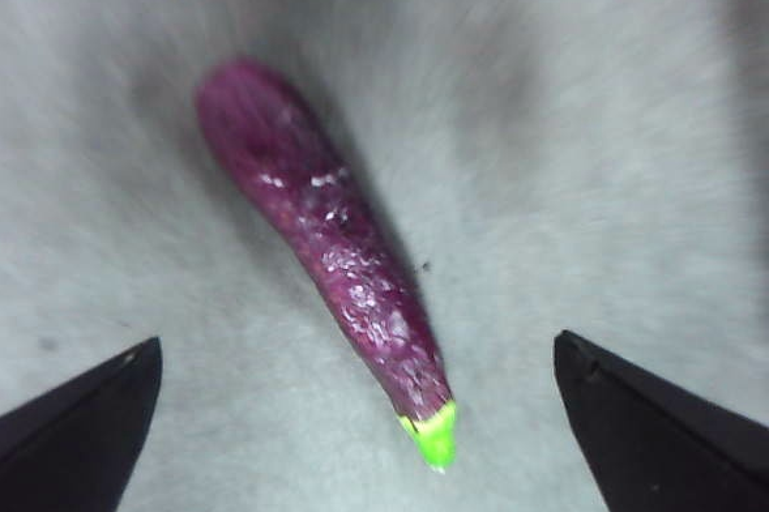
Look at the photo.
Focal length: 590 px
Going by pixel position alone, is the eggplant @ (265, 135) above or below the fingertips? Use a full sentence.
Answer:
The eggplant @ (265, 135) appears above the fingertips in the picture.
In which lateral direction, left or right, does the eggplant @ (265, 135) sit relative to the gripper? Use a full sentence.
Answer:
To grasp the eggplant @ (265, 135), the jaws have to slide left.
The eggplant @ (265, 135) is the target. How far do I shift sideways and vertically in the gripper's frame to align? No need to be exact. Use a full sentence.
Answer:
The gripper should go 3 cm to the left and 3 cm up.
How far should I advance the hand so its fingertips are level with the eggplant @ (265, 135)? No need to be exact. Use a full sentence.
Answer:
Projected onto the approach axis, the distance from the fingertips to the eggplant @ (265, 135) comes to 8 cm.
